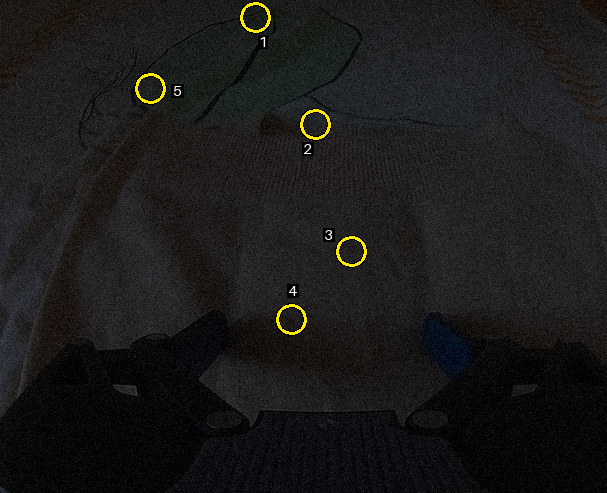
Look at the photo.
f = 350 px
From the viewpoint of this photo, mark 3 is 17 cm away.
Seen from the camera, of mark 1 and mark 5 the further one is mark 1.
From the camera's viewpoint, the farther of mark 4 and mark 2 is mark 2.
